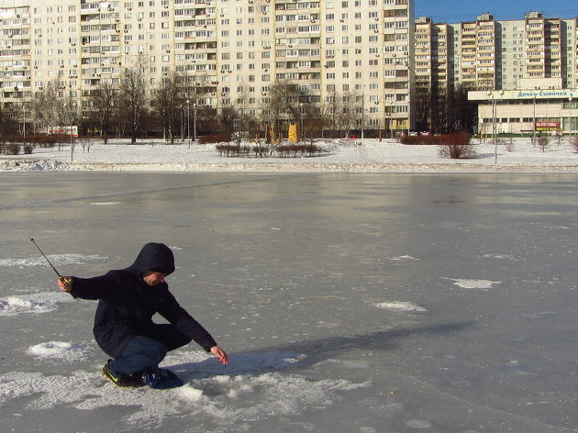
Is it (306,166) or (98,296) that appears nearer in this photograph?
(98,296)

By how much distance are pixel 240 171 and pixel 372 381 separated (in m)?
29.5

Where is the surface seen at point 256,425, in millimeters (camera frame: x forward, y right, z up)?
(3563, -164, -1040)

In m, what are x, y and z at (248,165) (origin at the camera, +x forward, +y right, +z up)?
(35.67, -2.07, 2.57)

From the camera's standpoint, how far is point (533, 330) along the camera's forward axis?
5.37m

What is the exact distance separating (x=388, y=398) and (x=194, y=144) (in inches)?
2283

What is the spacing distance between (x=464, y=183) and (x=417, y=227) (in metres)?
13.0

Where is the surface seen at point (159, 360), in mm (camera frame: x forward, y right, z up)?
(3976, -729, -809)

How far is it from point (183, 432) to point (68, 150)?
1987 inches

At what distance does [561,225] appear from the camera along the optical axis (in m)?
11.9

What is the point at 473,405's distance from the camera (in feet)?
12.6

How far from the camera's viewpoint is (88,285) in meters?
3.64

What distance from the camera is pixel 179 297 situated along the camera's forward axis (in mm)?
6443

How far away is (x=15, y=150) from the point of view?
47.3m

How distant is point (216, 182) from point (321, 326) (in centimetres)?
1977

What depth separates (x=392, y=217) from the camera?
42.9 feet

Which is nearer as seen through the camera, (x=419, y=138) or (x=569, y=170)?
(x=569, y=170)

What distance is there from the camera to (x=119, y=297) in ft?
12.7

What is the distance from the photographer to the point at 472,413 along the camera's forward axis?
374 cm

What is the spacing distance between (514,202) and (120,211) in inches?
347

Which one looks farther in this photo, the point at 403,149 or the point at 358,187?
the point at 403,149

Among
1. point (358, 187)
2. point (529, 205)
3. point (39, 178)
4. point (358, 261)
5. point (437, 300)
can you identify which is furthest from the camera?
point (39, 178)

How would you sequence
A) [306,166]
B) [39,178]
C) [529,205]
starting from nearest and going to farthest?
[529,205] < [39,178] < [306,166]
